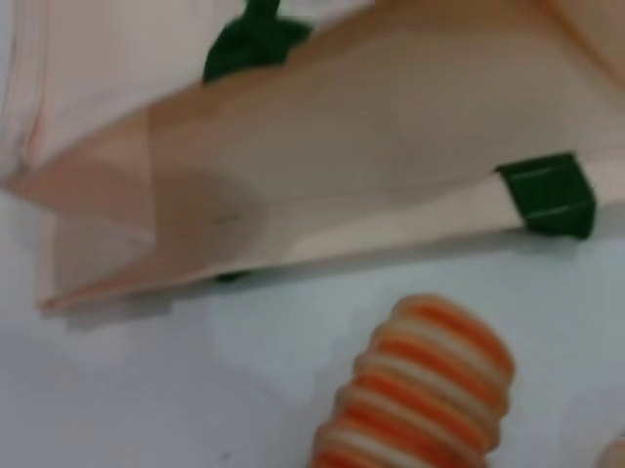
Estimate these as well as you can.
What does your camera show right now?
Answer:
A blurry view of a pale peach, open bag-like object with dark green strap pieces, lying on a white surface near a ridged object with orange and cream stripes.
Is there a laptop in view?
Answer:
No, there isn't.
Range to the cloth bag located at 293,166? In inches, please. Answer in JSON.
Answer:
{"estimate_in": 11.0}
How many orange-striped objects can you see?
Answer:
There is one orange-striped object.
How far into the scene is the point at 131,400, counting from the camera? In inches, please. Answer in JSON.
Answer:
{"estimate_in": 9.0}
